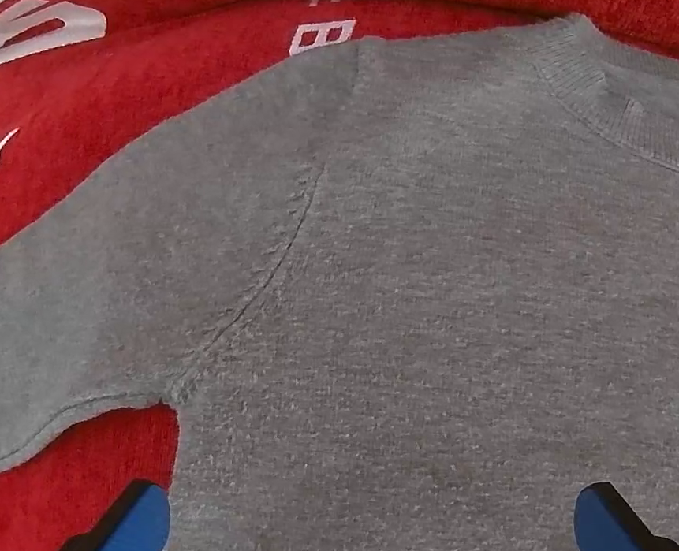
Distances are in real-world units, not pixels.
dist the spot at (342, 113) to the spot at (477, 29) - 9.5 cm
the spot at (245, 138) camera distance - 21.8 cm
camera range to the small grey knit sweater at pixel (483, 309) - 18.3 cm
